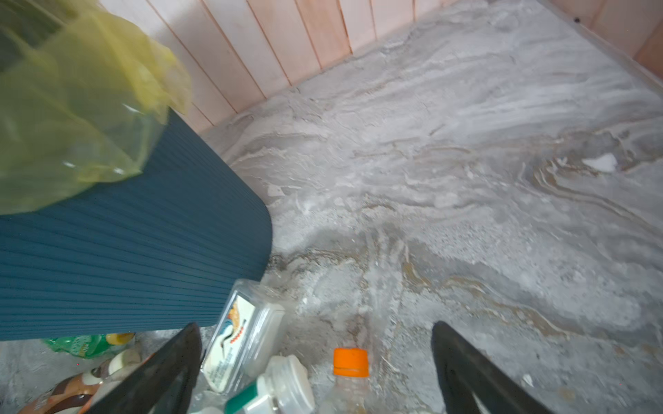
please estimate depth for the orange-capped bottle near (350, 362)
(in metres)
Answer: 0.190 m from the camera.
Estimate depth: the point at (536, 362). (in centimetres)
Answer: Close to 17.8 cm.
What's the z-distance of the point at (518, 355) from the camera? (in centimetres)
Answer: Roughly 18.3 cm.
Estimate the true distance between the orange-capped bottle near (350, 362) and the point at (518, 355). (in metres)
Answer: That's roughly 0.132 m.
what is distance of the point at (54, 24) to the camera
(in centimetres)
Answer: 11.6 cm from the camera.
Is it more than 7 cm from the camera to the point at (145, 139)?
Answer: yes
